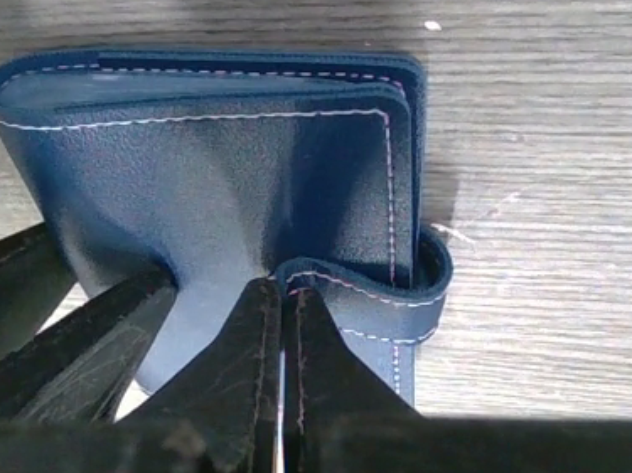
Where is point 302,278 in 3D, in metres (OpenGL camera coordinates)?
(-0.003, -0.008, -0.142)

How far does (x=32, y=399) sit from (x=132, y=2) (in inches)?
2.84

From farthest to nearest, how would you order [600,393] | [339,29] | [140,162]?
[600,393], [140,162], [339,29]

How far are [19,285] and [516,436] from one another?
13.4 centimetres

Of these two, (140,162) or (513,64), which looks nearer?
(513,64)

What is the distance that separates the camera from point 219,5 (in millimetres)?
104

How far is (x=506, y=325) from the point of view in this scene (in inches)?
6.40

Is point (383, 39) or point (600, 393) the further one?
point (600, 393)

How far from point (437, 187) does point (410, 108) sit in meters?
0.021

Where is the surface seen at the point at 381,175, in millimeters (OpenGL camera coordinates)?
(11, 10, -123)

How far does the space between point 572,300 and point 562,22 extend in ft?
0.229

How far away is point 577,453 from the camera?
0.034 meters

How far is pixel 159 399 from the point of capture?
0.084m

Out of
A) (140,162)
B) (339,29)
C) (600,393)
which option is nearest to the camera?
(339,29)

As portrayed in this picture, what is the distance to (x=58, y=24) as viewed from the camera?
11.0 centimetres

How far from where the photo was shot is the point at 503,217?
13.4 cm

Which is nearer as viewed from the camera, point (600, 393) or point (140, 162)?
point (140, 162)

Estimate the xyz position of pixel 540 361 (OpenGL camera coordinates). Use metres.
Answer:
(0.052, -0.029, -0.172)

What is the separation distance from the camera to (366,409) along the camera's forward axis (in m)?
0.083

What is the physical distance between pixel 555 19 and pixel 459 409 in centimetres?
12.4

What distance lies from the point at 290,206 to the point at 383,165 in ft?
0.068

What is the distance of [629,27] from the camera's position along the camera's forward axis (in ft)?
0.327

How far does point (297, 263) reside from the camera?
14.2 cm
